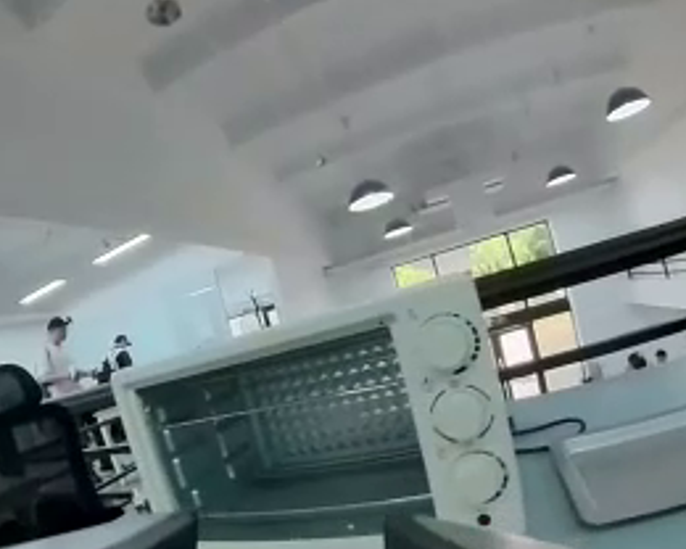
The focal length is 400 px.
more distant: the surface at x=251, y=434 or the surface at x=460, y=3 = surface at x=460, y=3
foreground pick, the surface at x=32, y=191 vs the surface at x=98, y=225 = surface at x=32, y=191
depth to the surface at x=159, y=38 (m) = 2.81
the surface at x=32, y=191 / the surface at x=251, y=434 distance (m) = 2.37
